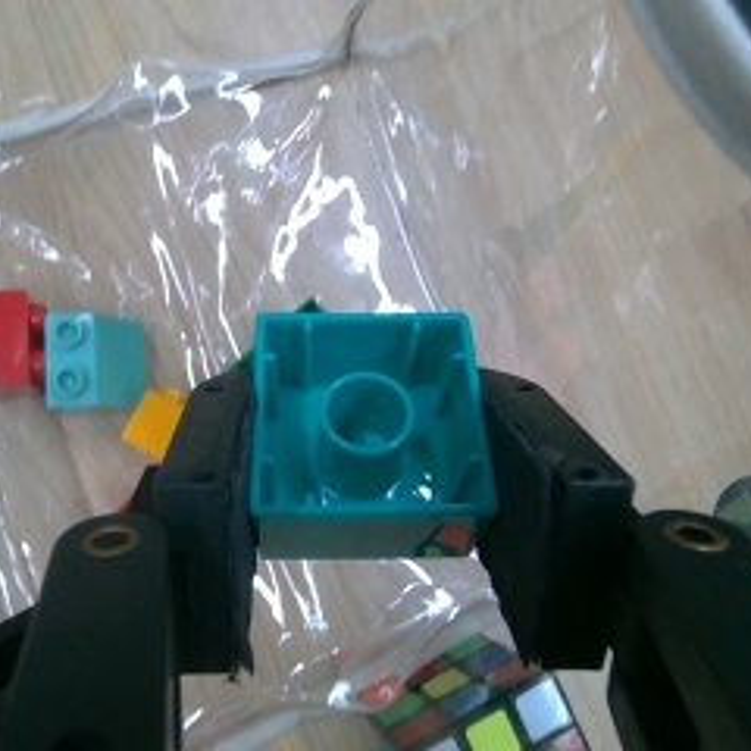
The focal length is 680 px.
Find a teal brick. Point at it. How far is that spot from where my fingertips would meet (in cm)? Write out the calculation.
Where the fingertips would meet: pixel (359, 416), depth ≈ 11.2 cm
Teal brick: pixel (370, 430), depth ≈ 10.6 cm
Ahead = object depth - fingertip depth = 10.6 - 11.2 = -0.6 cm
Right of the fingertips ≈ 0.1 cm
Down from the fingertips ≈ 0.2 cm
Distance = √(ahead² + right² + down²) = √((-0.6)² + 0.1² + 0.2²) = 0.6 cm
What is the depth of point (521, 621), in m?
0.081
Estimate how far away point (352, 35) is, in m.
0.291
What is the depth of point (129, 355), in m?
0.240
